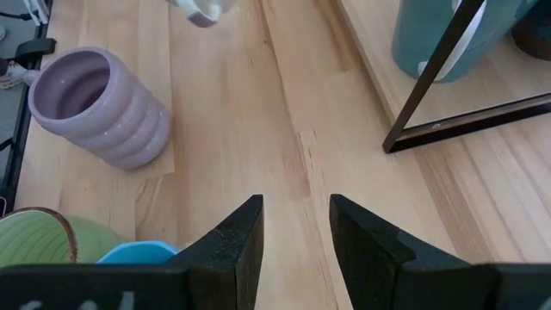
From the hand camera, give the blue mug at (425, 15)'s vertical offset from the gripper centerline. Give it in metres. No need to be exact. Just the number. Positive means up. 0.08
Report fingertip-to-ringed purple mug at (114, 130) range. Give it in metres. No need to be exact. Just the number. 0.21
How big is the sideways gap from the hand to the blue mug at (425, 15), and which way in metres? No need to be exact. Just the number. Use signs: + is right. 0.11
How far in front of the end effector tip, along its axis, is the blue mug at (425, 15) in metres? No need to be exact. Just the number. 0.14
